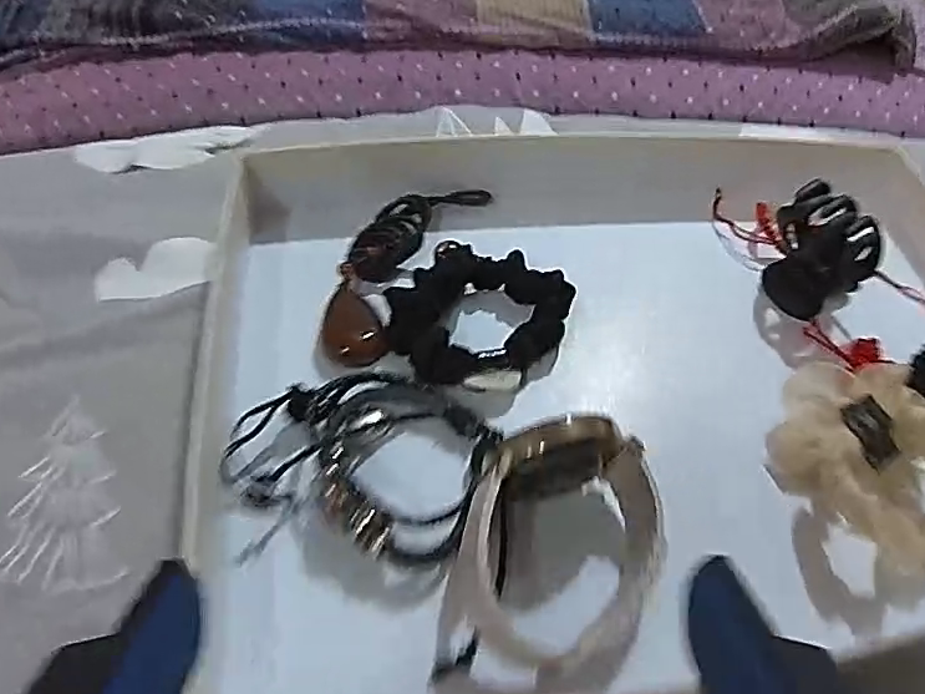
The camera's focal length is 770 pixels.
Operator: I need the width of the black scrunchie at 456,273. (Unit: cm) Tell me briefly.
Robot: Close to 6.6 cm.
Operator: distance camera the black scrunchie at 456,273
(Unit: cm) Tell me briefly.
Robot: Roughly 29.6 cm from the viewpoint.
